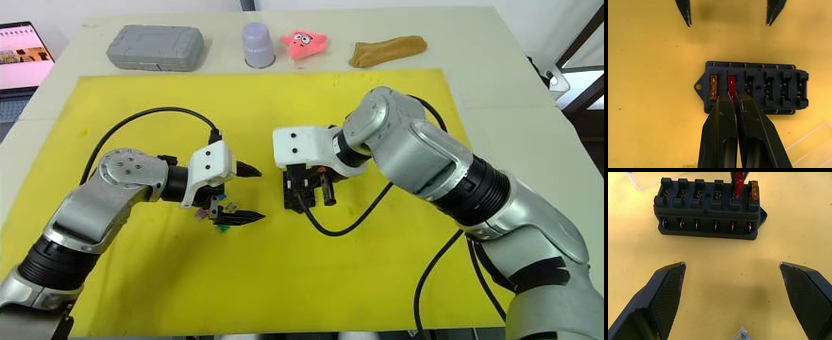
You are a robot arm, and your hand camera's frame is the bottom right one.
Taking its longest dimension, the fuse box at (709,210) measures about 9.6cm.
A grasp on the fuse box at (709,210) requires a jaw opening of about 4.7cm.
The fuse box at (709,210) appears at a camera distance of 10.7cm.
